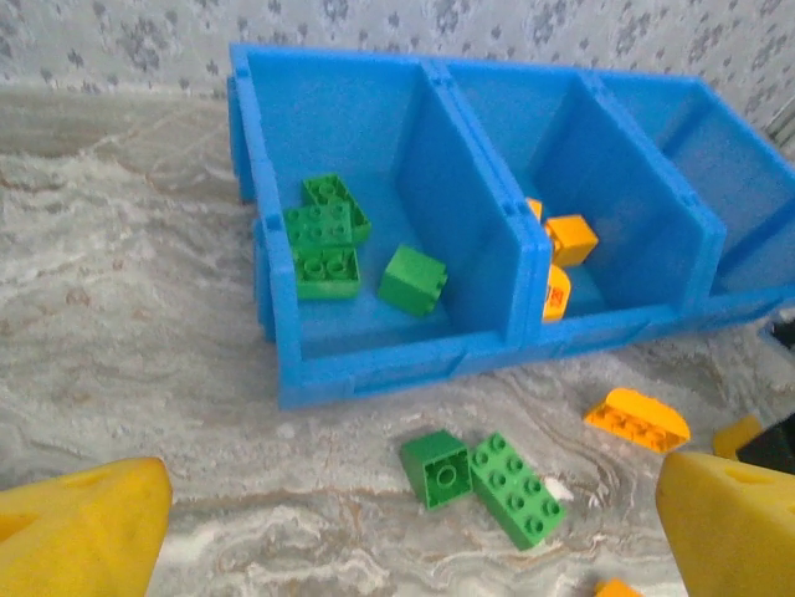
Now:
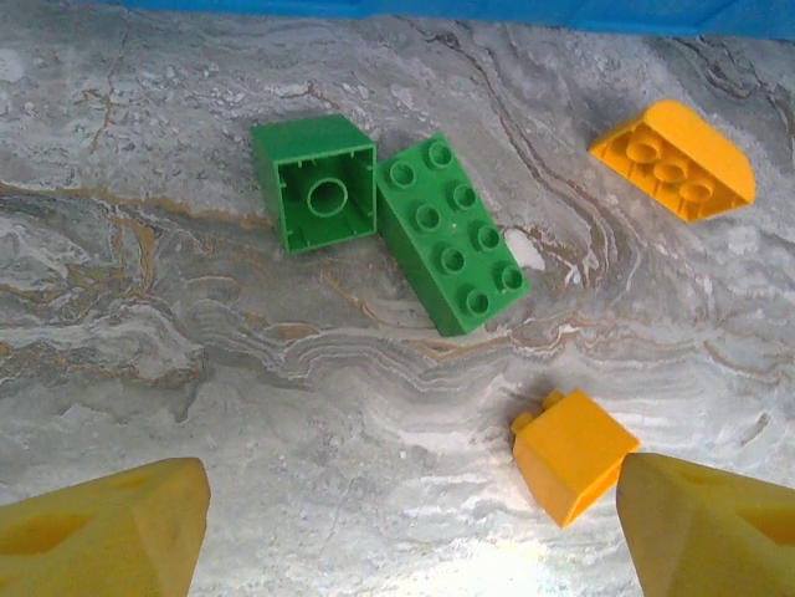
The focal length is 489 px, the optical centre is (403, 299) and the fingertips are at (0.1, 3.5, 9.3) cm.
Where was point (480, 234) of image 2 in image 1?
[529, 484]
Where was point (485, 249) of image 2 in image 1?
[534, 492]
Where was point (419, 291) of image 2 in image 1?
[502, 523]
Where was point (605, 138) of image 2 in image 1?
[590, 412]
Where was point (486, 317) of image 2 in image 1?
[544, 535]
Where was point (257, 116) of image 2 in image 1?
[400, 435]
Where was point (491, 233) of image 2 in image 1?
[535, 483]
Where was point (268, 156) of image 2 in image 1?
[418, 461]
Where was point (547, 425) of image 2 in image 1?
out of view
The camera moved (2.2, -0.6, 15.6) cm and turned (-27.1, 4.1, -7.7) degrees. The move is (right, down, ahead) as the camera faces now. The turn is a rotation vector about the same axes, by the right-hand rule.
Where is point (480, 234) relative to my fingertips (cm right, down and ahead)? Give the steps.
Same point in image 1: (529, 484)
Lens distortion: small
Corrected for the turn = (529, 484) rotated by (27.1, -4.1, 7.7) degrees = (476, 256)
Parallax in y = 256 - 234 = 22 px
Pixels from centre = 256 - 299 = -43 px
Depth = (focal length * move down - pixels from centre * move ahead) / parallax = (489 * (-0.6) - (-43) * 15.6) / 22 = (-293.4 - (-670.8)) / 22 = 377.4 / 22 = 17.2 cm
Right of the camera = (x - centre x) * depth / focal length = (480 - 403) * 17.2 / 489 = 2.7 cm
Down from the camera = (y - centre y) * depth / focal length = (234 - 299) * 17.2 / 489 = -2.3 cm
Offset = (right, down, depth) - fingertips = (2.7, -2.3, 17.2) - (0.1, 3.5, 9.3) = (2.6, -5.8, 7.9) cm
Would closing now pinch that exact spot? no
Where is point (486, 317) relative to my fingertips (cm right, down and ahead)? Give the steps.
Same point in image 1: (544, 535)
Lens distortion: small, but the point shifts too little to triangulate reliably
Depth by eye ~ 16.5 cm
Right of the camera = (x - centre x) * depth / focal length = (486 - 403) * 16.5 / 489 = 2.8 cm
Down from the camera = (y - centre y) * depth / focal length = (317 - 299) * 16.5 / 489 = 0.6 cm
Offset = (right, down, depth) - fingertips = (2.8, 0.6, 16.5) - (0.1, 3.5, 9.3) = (2.7, -2.9, 7.2) cm
Would closing now pinch that exact spot? no
